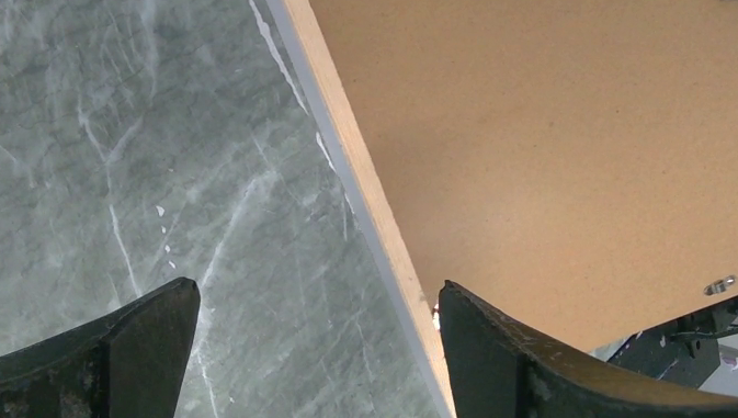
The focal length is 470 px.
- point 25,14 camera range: 0.211 m
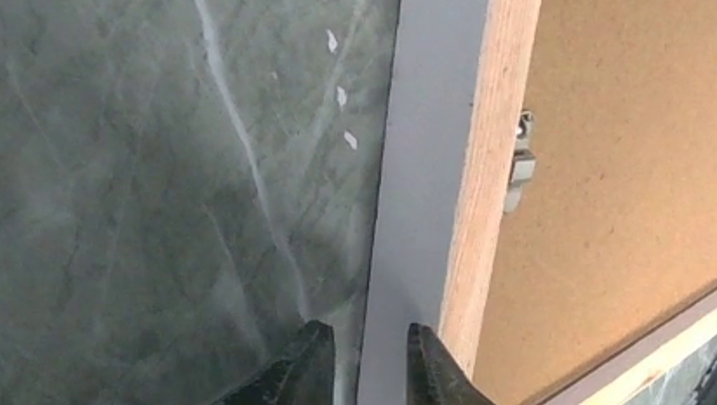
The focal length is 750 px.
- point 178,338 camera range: 0.130 m
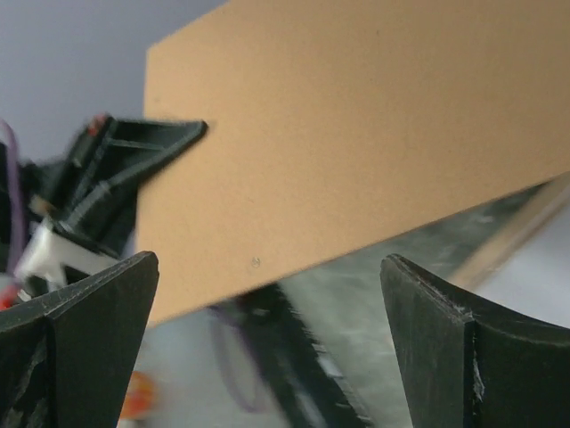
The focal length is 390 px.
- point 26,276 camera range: 0.272 m
